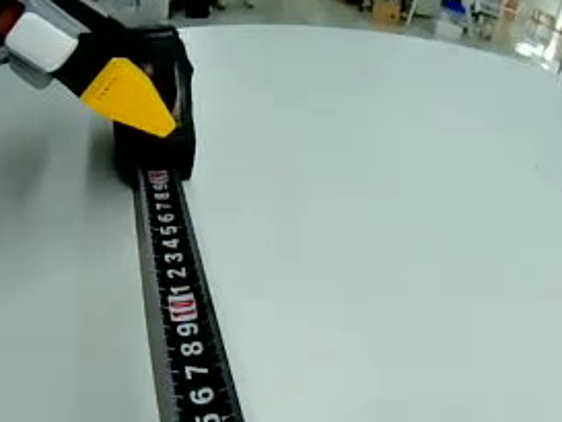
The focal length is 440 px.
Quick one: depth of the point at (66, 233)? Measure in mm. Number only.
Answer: 215
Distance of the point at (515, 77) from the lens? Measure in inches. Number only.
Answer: 24.6
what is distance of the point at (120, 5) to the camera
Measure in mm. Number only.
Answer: 1099
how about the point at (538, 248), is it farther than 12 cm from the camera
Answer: yes
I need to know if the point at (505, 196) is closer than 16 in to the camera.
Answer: yes
